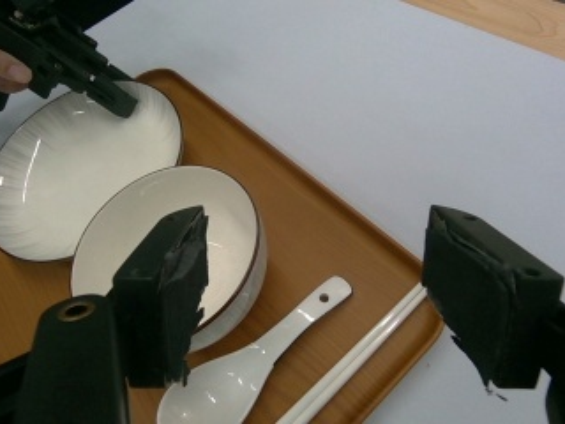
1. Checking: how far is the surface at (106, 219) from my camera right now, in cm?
I'd estimate 24.2 cm.
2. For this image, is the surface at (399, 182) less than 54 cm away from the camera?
Yes
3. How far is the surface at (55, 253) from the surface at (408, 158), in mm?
Straight line: 288 mm.
